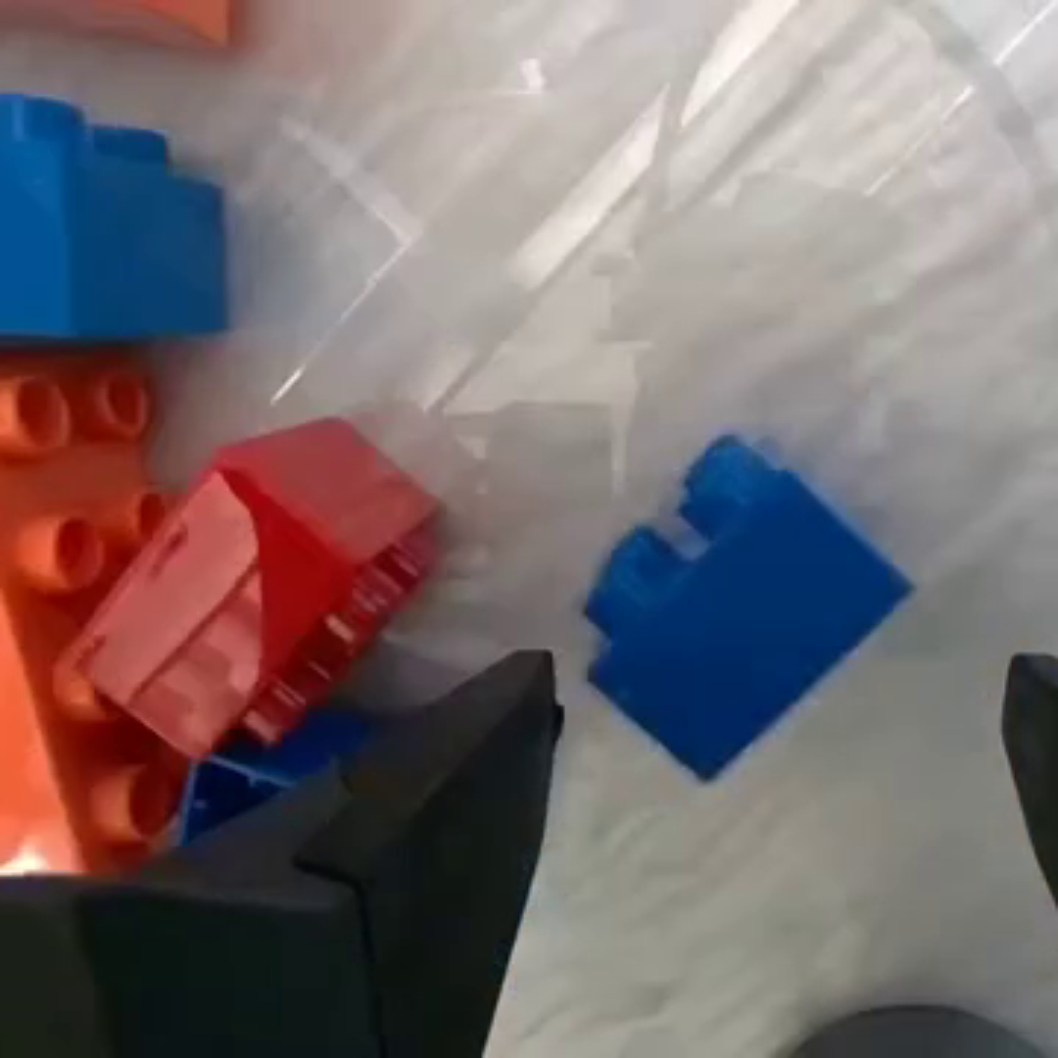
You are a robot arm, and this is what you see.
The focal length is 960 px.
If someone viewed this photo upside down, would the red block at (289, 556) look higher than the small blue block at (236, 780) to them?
no

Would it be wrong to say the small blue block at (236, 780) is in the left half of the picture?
no

